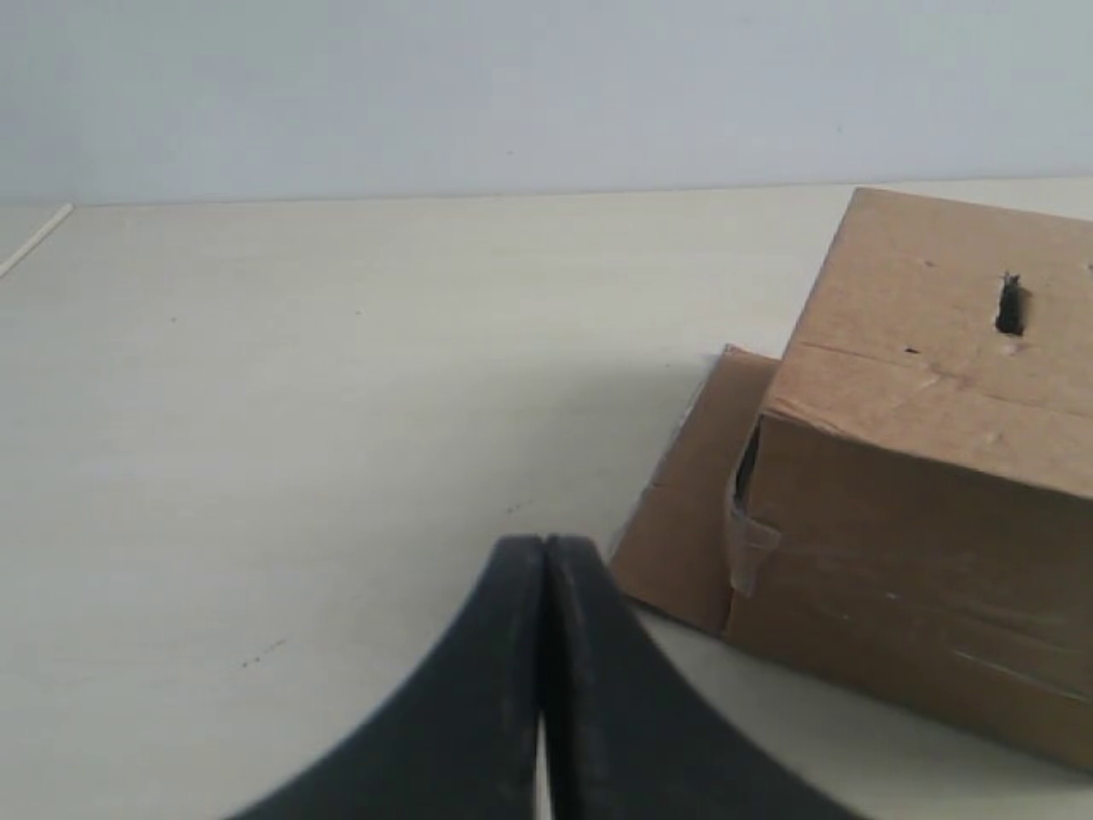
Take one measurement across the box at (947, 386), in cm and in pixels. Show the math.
Real span ≈ 21.5 cm
Opposite edges: (844, 685), (1009, 211)
Apparent span = √((1009 - 844)² + (685 - 211)²) = 502 px
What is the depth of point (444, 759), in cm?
6.6
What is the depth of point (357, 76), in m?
0.609
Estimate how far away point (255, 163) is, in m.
0.653
